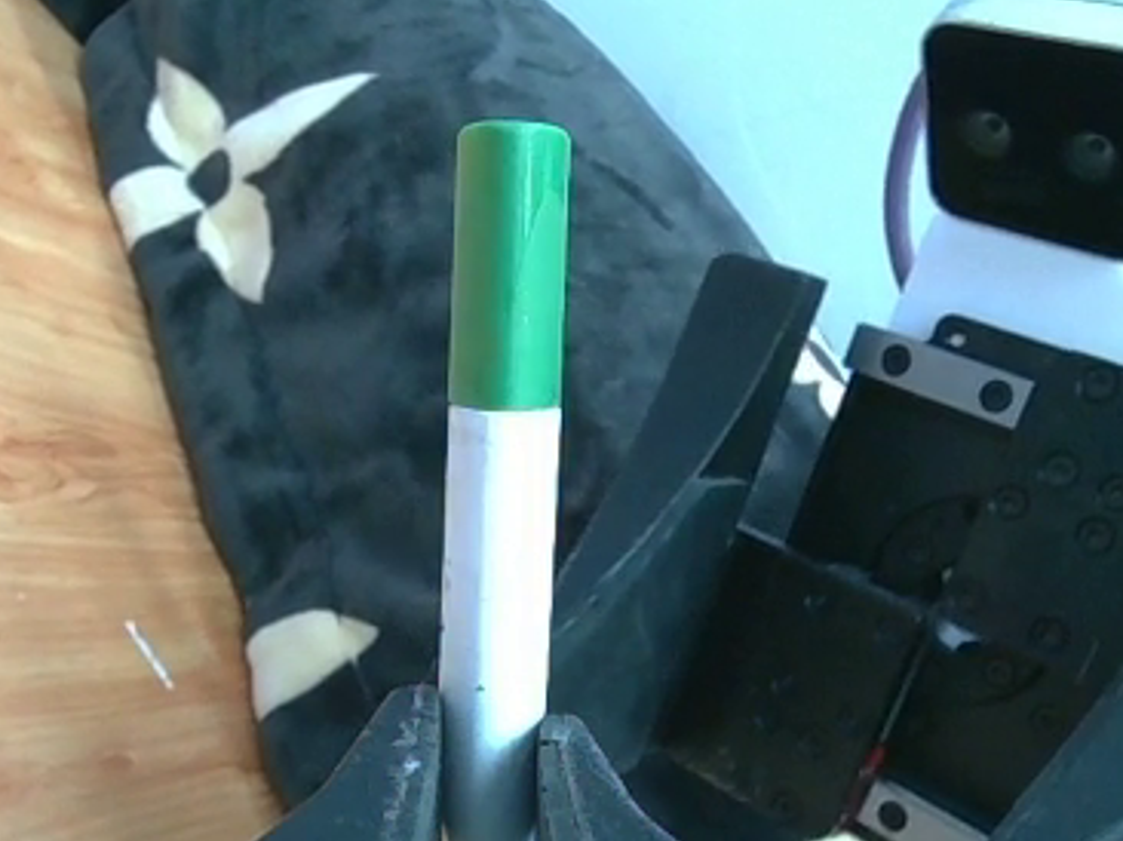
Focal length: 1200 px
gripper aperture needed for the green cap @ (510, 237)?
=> Approx. 1.2 centimeters
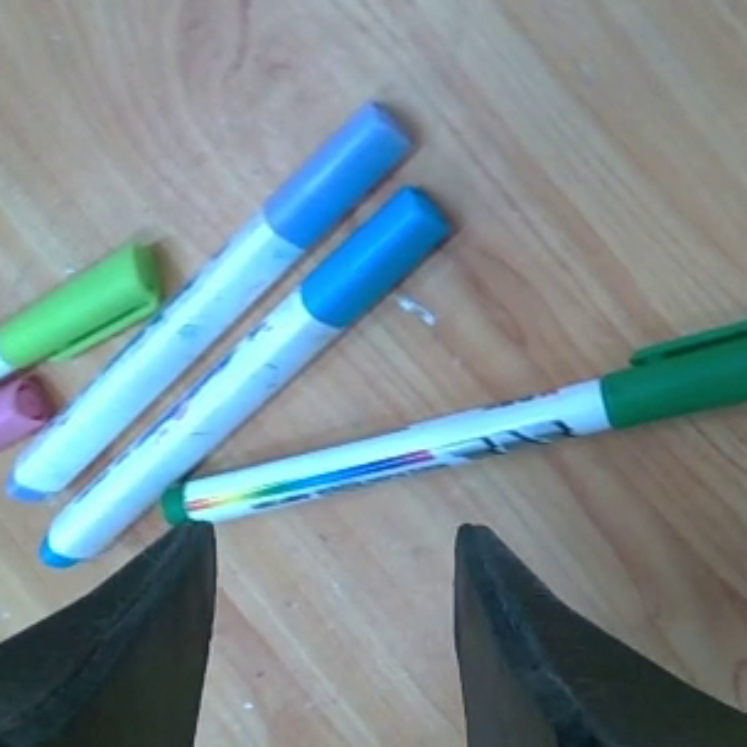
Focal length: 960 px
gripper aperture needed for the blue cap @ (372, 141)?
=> Approx. 1.2 centimeters
